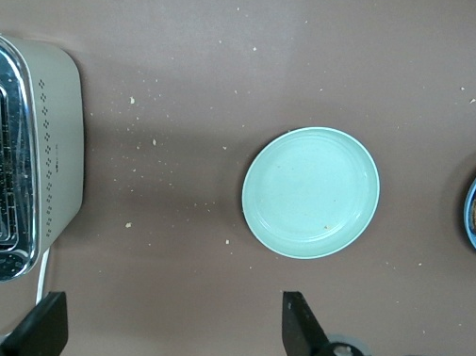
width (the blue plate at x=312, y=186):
198 millimeters
